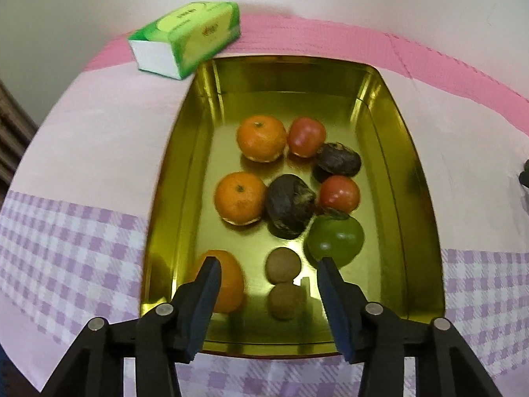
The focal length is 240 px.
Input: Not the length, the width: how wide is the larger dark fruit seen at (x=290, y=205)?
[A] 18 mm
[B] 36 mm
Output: B
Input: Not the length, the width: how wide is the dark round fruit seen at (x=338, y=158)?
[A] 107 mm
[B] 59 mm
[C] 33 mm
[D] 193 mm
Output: C
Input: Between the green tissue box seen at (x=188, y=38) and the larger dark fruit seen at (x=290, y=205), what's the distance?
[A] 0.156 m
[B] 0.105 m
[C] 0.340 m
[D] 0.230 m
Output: D
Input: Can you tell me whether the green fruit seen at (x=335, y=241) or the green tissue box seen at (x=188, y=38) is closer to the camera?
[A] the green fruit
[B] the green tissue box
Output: A
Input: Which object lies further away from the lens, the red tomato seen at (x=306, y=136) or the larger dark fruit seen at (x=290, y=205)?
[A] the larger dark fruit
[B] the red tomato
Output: B
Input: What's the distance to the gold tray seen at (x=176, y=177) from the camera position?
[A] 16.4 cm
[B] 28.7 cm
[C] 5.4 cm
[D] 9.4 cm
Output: A
